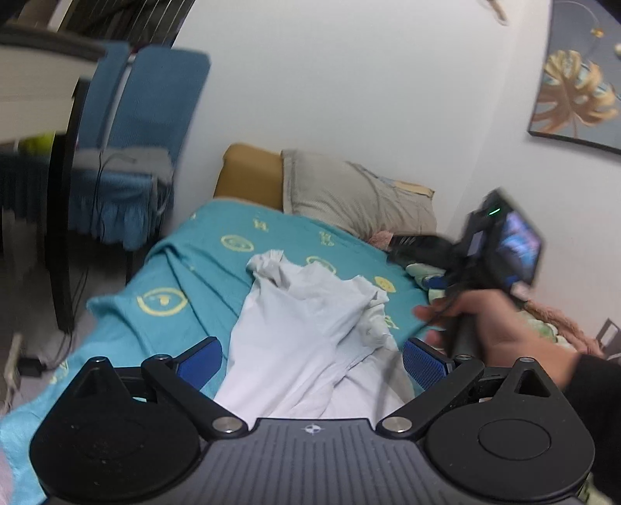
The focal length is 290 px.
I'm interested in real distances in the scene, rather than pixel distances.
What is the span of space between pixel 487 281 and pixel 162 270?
46.3 centimetres

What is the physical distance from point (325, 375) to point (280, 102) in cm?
108.6

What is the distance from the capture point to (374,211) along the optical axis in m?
1.050

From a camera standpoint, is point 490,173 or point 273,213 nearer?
point 273,213

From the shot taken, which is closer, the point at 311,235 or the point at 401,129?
the point at 311,235

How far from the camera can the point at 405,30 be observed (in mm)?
921

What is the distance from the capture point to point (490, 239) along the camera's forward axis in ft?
0.758

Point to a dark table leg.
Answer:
(62, 233)

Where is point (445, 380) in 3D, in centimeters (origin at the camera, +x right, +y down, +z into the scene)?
(4.0, 3.3, 7.9)

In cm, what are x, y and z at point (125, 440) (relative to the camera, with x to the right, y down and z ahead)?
(-4.2, 3.7, 4.6)

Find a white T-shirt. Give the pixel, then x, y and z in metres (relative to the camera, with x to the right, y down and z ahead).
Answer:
(307,311), at (-0.010, 0.054, 0.407)

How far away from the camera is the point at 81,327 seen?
66.2 cm

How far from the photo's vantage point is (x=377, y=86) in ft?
3.416

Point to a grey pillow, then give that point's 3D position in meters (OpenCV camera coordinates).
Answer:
(349, 194), at (0.128, -0.281, 1.017)

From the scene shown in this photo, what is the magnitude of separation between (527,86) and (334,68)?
3.094 feet

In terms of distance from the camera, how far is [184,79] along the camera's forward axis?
0.902 metres

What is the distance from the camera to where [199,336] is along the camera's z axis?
0.337 m

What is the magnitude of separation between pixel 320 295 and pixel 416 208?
0.859 m

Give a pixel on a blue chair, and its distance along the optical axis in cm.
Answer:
[155,117], 93.4 cm

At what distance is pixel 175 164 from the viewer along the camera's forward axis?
1.066 meters

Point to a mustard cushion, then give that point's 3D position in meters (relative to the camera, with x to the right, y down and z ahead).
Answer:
(248,171), at (-0.240, -0.370, 1.001)

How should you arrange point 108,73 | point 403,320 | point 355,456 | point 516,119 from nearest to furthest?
point 355,456 < point 403,320 < point 108,73 < point 516,119

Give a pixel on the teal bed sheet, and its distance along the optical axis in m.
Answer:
(202, 249), 0.521 m
